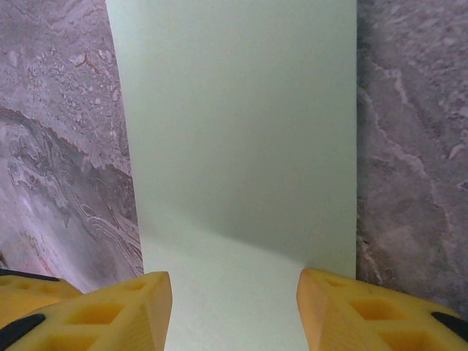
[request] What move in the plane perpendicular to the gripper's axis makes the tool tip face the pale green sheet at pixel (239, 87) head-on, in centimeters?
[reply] Right 0.0 centimetres, up 5.9 centimetres.
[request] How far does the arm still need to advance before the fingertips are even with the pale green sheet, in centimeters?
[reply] ~2.5 centimetres.
